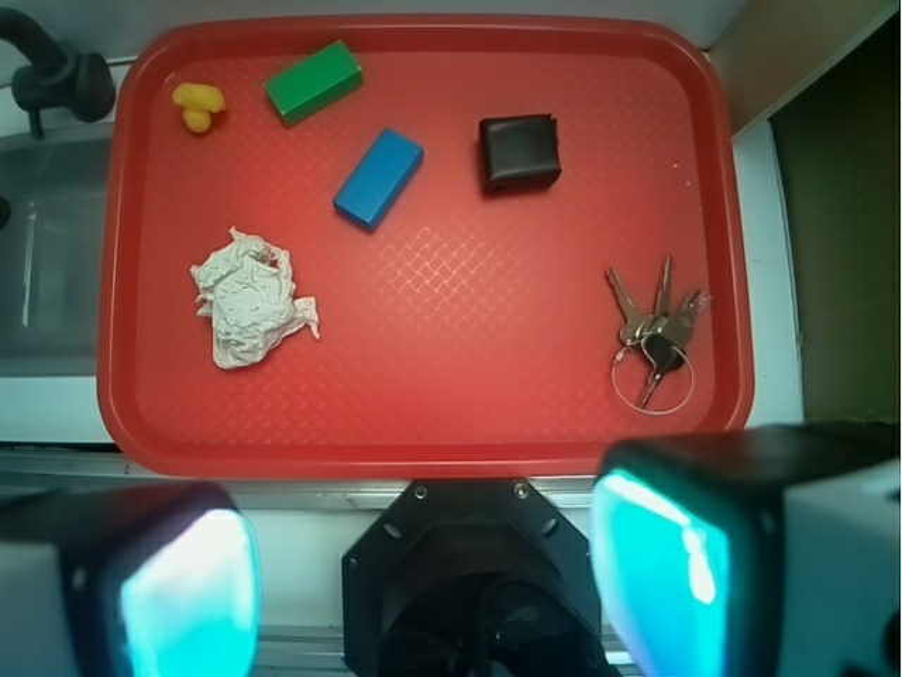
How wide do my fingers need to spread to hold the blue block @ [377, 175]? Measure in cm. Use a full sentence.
The real width of the blue block @ [377, 175] is roughly 3.2 cm.
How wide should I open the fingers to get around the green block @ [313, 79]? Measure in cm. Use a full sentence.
Edge to edge, the green block @ [313, 79] spans 3.3 cm.
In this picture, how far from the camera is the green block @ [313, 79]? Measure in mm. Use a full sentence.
Looking through the camera, the green block @ [313, 79] is about 293 mm away.
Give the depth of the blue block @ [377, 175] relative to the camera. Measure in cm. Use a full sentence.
Measured from the camera, the blue block @ [377, 175] is 28.9 cm away.
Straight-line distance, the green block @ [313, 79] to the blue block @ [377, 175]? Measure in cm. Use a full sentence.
Going straight from the green block @ [313, 79] to the blue block @ [377, 175] covers 7.8 cm.
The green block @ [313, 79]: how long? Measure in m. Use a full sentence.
Tip to tip, the green block @ [313, 79] measures about 0.061 m.
